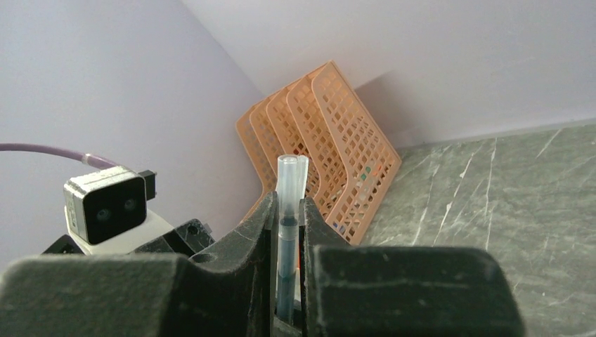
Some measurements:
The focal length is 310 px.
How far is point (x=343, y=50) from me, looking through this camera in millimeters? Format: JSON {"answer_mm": 642}
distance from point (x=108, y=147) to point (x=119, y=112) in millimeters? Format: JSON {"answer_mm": 85}
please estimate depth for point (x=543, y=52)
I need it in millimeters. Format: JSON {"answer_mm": 438}
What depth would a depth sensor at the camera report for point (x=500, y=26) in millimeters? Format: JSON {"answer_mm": 444}
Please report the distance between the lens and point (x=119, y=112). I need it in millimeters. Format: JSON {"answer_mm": 696}
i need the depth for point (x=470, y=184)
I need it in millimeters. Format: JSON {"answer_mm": 506}
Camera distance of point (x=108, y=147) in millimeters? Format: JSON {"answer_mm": 678}
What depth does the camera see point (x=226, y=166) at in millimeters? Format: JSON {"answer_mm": 833}
